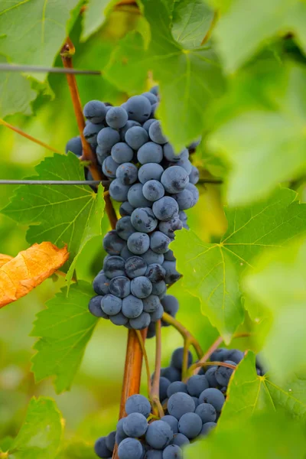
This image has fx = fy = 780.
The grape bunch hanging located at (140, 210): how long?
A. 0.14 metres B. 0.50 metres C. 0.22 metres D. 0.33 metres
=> A.
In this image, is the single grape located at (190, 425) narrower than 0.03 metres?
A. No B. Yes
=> B.
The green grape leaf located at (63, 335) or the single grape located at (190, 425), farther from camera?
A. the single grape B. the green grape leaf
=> B.
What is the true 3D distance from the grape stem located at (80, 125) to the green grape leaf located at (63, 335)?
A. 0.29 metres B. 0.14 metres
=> B.
